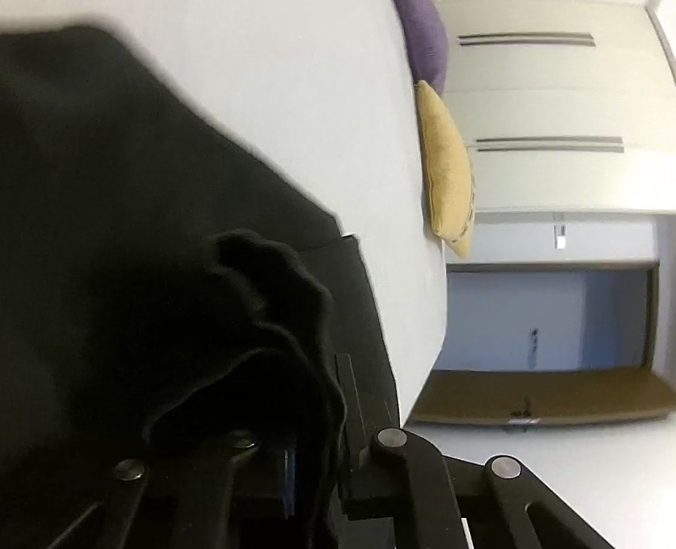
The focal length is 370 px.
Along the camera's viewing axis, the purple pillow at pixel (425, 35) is 894 mm out.
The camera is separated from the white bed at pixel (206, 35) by 174 mm.
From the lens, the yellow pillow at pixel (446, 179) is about 918 mm away.
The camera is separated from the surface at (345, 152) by 385 mm.
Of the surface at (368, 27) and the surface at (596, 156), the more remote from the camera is the surface at (596, 156).
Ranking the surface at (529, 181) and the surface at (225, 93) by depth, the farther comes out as the surface at (529, 181).
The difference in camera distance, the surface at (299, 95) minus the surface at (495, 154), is -2313 mm.
